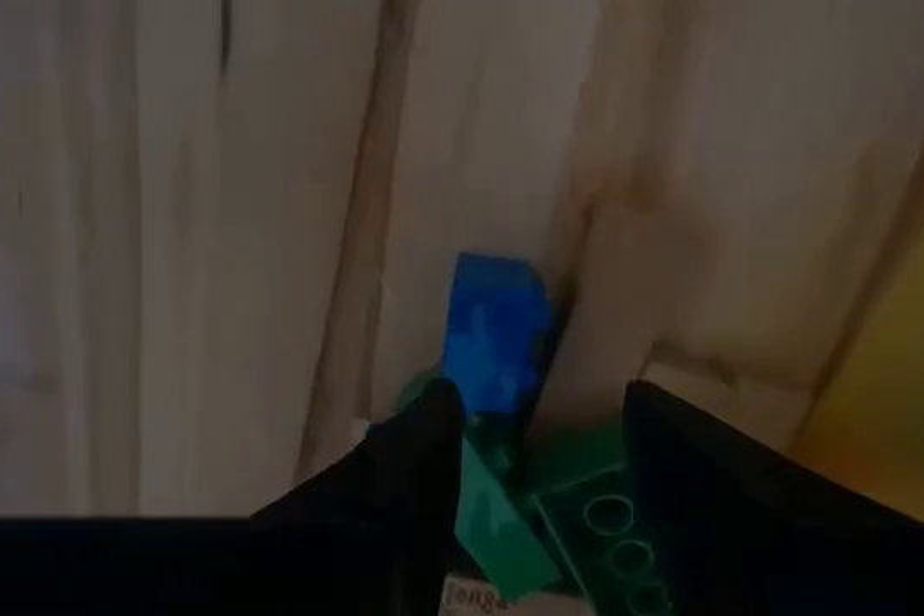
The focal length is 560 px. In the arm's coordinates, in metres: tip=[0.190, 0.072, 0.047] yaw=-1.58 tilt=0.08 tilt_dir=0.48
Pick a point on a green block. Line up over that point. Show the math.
Green block: pixel (550, 512)
Where the gripper would land: (544, 348)
Error right in the image: about 0.001 m
Error up in the image: about -0.041 m
Image right, in the arm's axes = (cos(yaw), sin(yaw)) = (cos(-1.58), sin(-1.58)) = (-0.009, -1.000)
Image up, in the arm's axes = (-sin(yaw), cos(yaw)) = (1.000, -0.009)
Move = error right * image right + error up * image up = 0.001 * (-0.009, -1.000) + (-0.041) * (1.000, -0.009) = (-0.041, -0.001) m
New position = tip + move = (0.190, 0.072) + (-0.041, -0.001) = (0.149, 0.071) m
Length of the move = sqrt((-0.041)^2 + (-0.001)^2) = 0.041 m
Lined up already (within 0.02 m)? 0.041 >= 0.02, so no
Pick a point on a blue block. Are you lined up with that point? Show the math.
Blue block: pixel (497, 334)
Where the gripper would land: (544, 348)
Error right in the image: about -0.012 m
Error up in the image: about 0.006 m
Image right, in the arm's axes = (cos(yaw), sin(yaw)) = (cos(-1.58), sin(-1.58)) = (-0.009, -1.000)
Image up, in the arm's axes = (-sin(yaw), cos(yaw)) = (1.000, -0.009)
Move = error right * image right + error up * image up = -0.012 * (-0.009, -1.000) + 0.006 * (1.000, -0.009) = (0.006, 0.012) m
New position = tip + move = (0.190, 0.072) + (0.006, 0.012) = (0.196, 0.084) m
Length of the move = sqrt(0.006^2 + 0.012^2) = 0.013 m
Lined up (within 0.02 m)? 0.013 < 0.02, so yes
